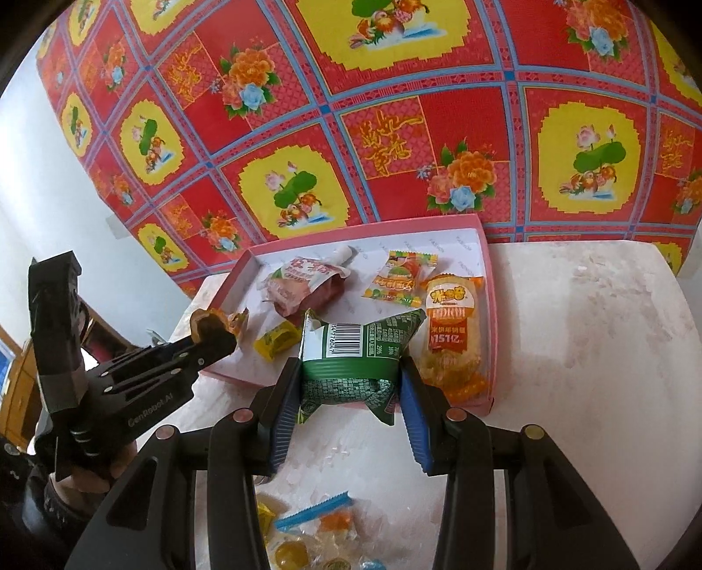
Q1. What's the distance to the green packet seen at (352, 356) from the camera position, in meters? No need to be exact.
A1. 0.11 m.

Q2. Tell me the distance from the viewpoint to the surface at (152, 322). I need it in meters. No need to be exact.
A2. 0.79 m.

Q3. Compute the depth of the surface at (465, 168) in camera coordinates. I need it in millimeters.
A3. 194 mm.

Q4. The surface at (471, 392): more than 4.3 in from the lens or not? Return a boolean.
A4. True

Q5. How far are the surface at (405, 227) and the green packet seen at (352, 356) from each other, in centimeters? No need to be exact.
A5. 18 cm.

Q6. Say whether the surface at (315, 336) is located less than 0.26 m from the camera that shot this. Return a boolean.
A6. True

